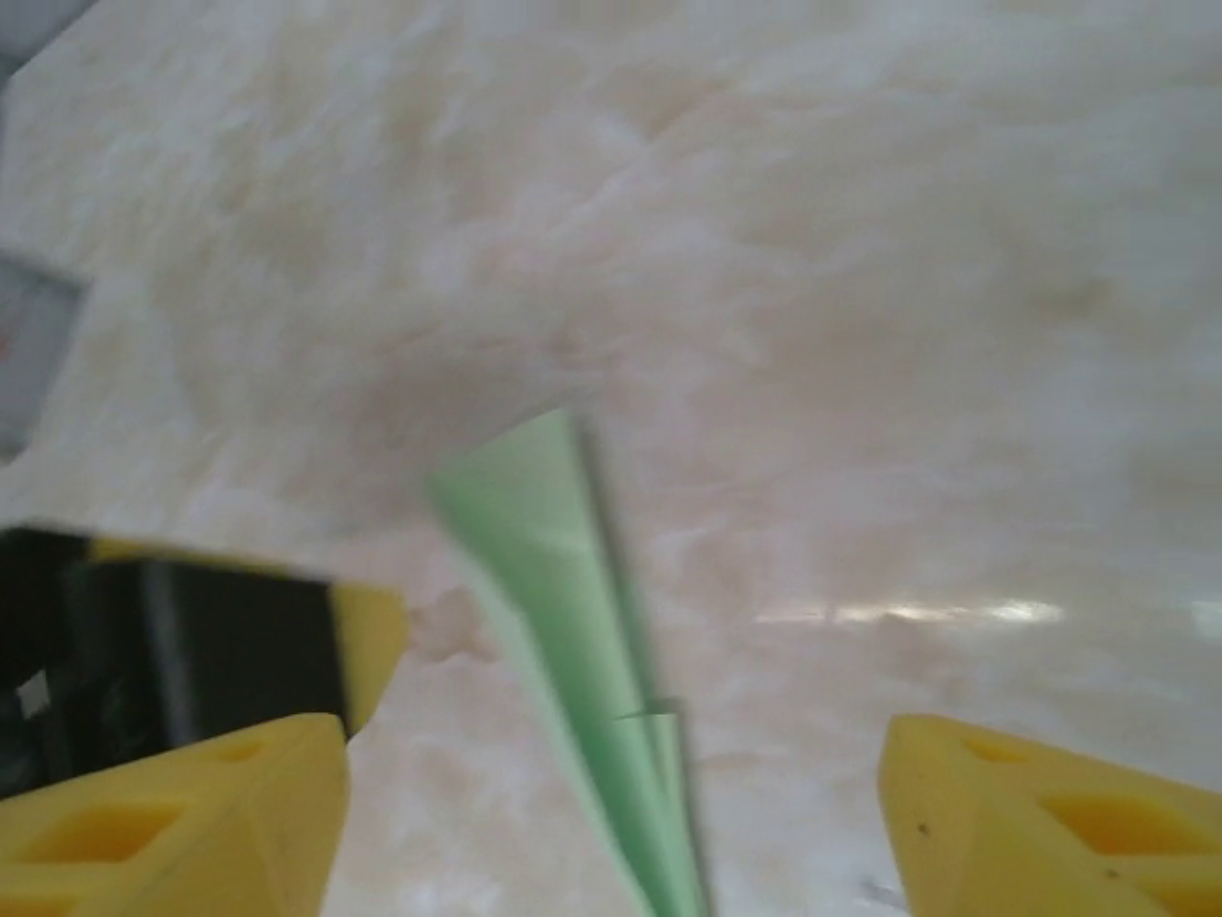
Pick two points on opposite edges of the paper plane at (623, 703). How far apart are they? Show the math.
True span ≈ 14.8 cm
Endpoints: (494, 439), (702, 863)
Span in pixels = √((702 - 494)² + (863 - 439)²) = 472 px
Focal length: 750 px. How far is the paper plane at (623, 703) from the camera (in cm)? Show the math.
Depth = focal length · true span / span in pixels = 750 · 14.8 / 472 = 23.5 cm
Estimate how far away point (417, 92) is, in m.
0.31
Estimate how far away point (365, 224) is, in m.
0.32
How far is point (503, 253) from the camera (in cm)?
27.6
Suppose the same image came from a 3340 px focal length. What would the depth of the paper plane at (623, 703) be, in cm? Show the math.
Depth = focal length · true span / span in pixels = 3340 · 14.8 / 472 = 104.7 cm
